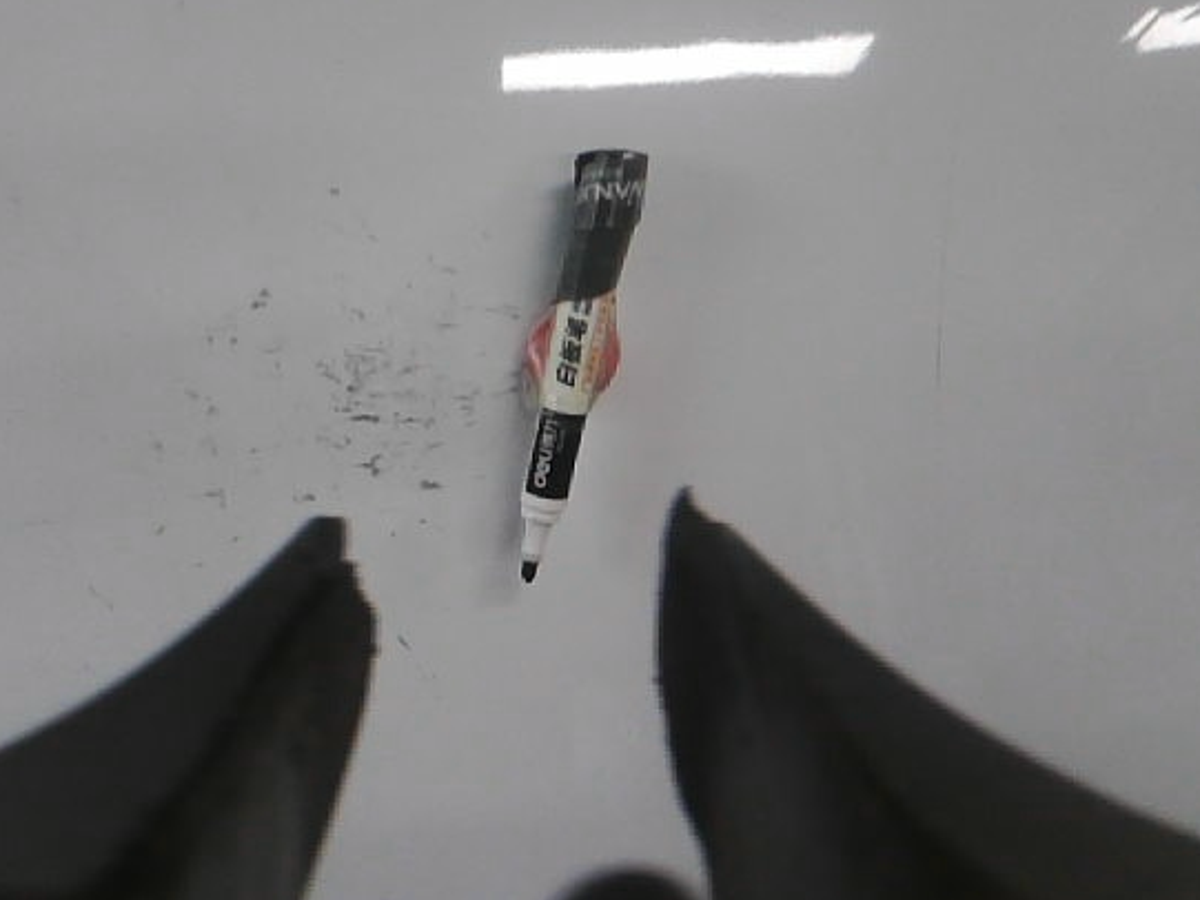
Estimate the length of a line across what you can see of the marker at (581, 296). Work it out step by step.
Physical size: about 12.7 cm
Opposite edges: (540, 561), (604, 152)
Size in the image = sqrt((604 - 540)^2 + (561 - 152)^2) = 414 px
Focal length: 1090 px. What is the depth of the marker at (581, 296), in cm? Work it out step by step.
Distance from the camera = focal length * physical size / size in the image = 1090 * 12.7 / 414 = 33.4 cm
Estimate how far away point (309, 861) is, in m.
0.094
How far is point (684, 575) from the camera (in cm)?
10.7
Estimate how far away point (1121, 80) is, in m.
0.341
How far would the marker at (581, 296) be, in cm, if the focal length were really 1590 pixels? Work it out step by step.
Distance from the camera = focal length * physical size / size in the image = 1590 * 12.7 / 414 = 48.8 cm
